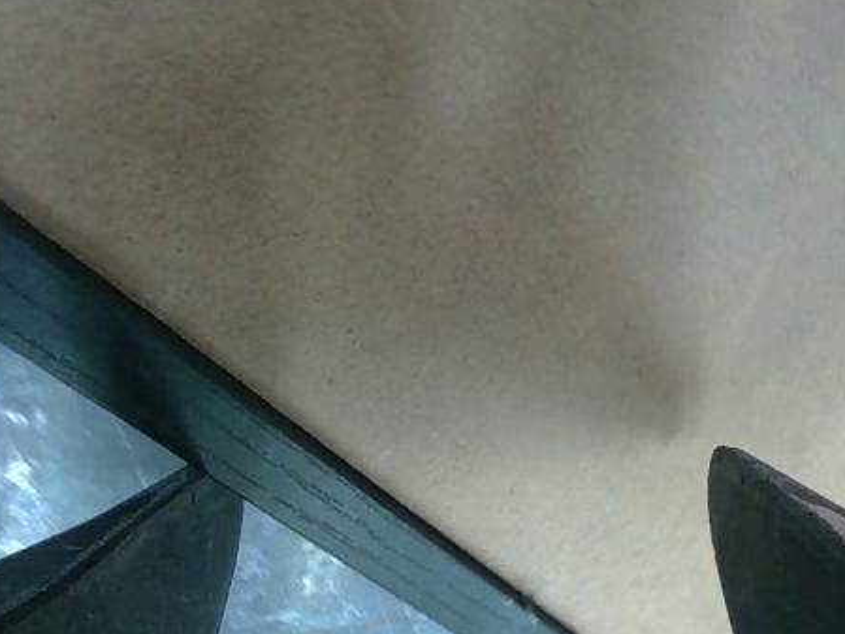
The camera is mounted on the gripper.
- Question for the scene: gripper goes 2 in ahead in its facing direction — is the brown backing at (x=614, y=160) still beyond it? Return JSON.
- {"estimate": false}
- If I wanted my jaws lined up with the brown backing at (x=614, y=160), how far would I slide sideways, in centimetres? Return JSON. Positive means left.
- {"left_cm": -2.1}
